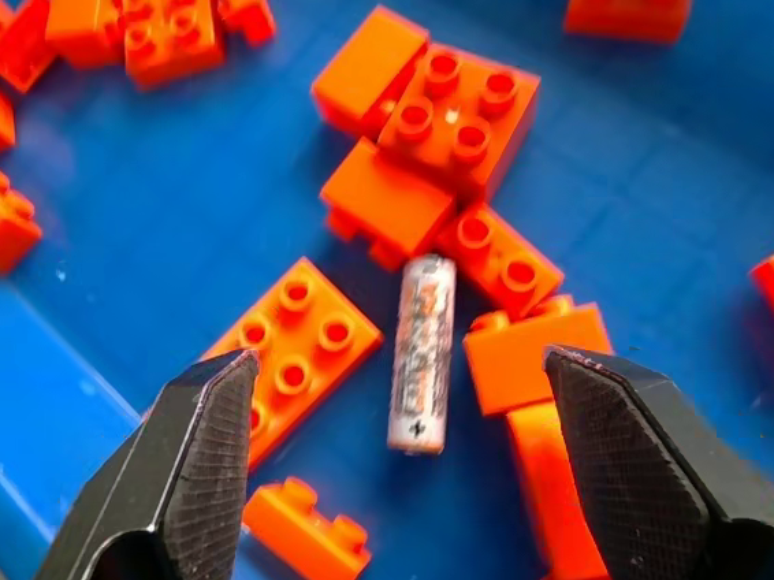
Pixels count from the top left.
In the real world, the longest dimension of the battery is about 47 millimeters.
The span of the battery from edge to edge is 13 millimeters.
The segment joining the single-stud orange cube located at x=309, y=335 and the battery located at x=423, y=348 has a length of 30 millimeters.
